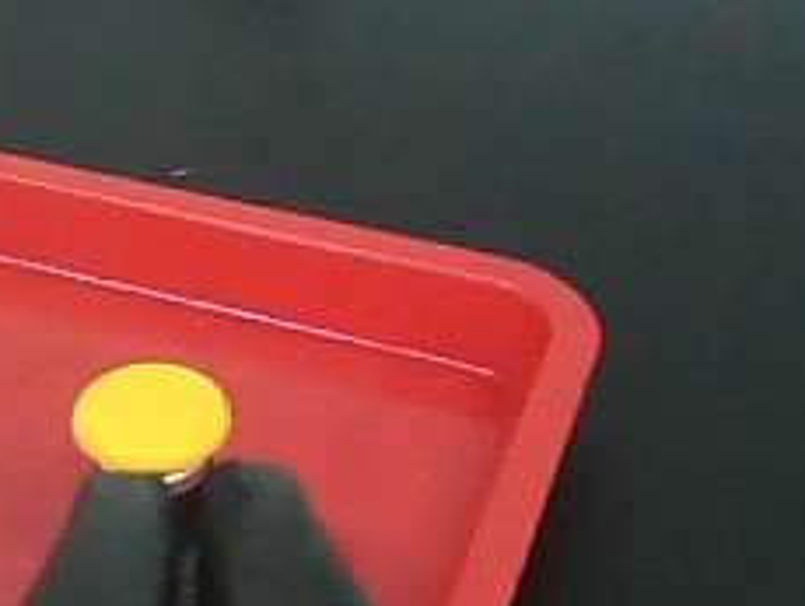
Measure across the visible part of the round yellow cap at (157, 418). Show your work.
Actual size ≈ 3.8 cm
Opposite edges: (71, 418), (229, 418)
Size in pixels = 229 − 71 = 158 px
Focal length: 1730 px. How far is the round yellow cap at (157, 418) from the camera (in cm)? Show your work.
Depth = focal length × actual size / size in pixels = 1730 × 3.8 / 158 = 41.6 cm
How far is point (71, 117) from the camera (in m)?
0.701
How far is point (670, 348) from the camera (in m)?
0.562
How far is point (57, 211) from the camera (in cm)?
59.4
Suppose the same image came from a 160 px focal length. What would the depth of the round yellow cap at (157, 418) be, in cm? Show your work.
Depth = focal length × actual size / size in pixels = 160 × 3.8 / 158 = 3.8 cm
